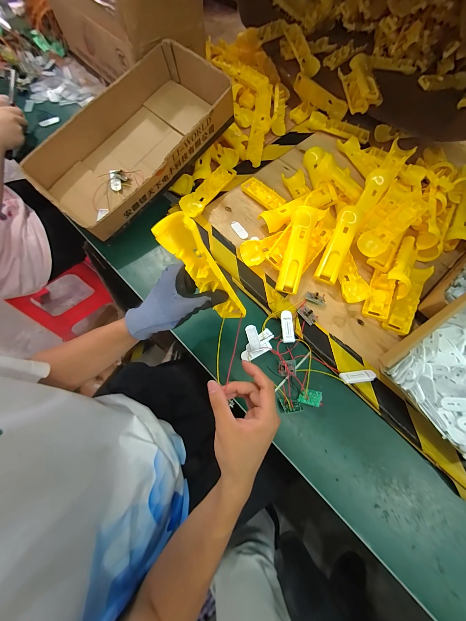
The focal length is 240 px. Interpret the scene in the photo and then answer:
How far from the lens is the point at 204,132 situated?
0.499 metres

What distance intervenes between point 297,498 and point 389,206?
113.5cm

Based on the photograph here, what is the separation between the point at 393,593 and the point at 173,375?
1.129 m

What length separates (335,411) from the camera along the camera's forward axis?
0.408 metres

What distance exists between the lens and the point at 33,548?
208mm

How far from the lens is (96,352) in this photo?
1.196ft

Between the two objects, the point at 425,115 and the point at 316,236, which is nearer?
the point at 316,236

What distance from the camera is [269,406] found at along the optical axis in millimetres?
287

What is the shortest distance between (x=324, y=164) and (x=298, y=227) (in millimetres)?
175

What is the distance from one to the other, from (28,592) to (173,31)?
91.7 cm

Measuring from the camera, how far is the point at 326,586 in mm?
702

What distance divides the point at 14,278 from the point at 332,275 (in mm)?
845

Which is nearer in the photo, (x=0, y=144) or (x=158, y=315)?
(x=158, y=315)

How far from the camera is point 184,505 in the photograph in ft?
1.361

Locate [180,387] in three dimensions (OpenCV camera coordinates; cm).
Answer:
(-11.4, 16.9, 52.5)

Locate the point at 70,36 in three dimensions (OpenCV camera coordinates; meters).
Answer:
(-0.449, -0.757, 0.663)

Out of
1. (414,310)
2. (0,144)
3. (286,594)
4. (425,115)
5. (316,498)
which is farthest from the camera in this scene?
(316,498)

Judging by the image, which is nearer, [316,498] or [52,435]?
[52,435]

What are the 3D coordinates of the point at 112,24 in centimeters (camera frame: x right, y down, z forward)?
(-25.3, -59.7, 50.2)

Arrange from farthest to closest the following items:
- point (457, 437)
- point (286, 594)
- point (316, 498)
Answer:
point (316, 498) > point (286, 594) > point (457, 437)

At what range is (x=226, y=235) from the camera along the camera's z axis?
1.712ft

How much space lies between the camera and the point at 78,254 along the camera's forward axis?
86.4cm

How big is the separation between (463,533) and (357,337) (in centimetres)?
30.4
